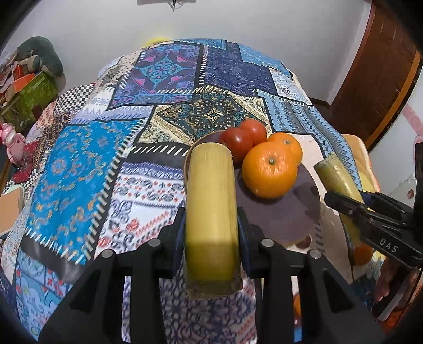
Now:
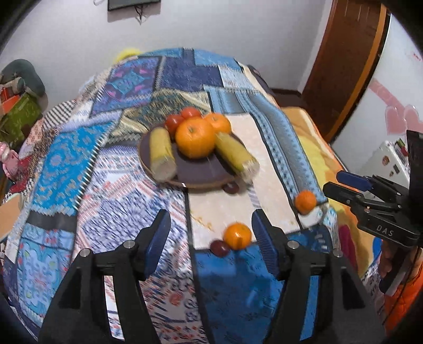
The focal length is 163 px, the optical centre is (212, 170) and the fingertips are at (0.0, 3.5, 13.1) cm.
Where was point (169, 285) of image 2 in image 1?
out of view
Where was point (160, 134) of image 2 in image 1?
[220, 156]
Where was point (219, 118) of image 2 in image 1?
[292, 142]
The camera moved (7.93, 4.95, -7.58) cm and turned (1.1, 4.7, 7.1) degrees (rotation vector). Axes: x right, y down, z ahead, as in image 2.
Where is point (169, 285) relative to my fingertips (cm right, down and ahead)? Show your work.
Match in image 1: out of view, so can't triangulate
Estimated depth ≈ 13.7 cm
Right of the camera ≈ -4.5 cm
Down from the camera ≈ 12.1 cm
From the fingertips = (right, down, depth) − fingertips = (-4.5, 12.1, 13.7) − (0.0, 3.5, 13.1) = (-4.5, 8.6, 0.6) cm
Would the fingertips close on that exact spot? no
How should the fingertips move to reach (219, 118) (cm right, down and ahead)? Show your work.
Match in image 1: (292, 142)
Lens distortion: too large to triangulate
Estimated depth ≈ 29.9 cm
Right of the camera ≈ 1.5 cm
Down from the camera ≈ -9.9 cm
From the fingertips = (right, down, depth) − fingertips = (1.5, -9.9, 29.9) − (0.0, 3.5, 13.1) = (1.5, -13.4, 16.8) cm
Would the fingertips close on that exact spot? no
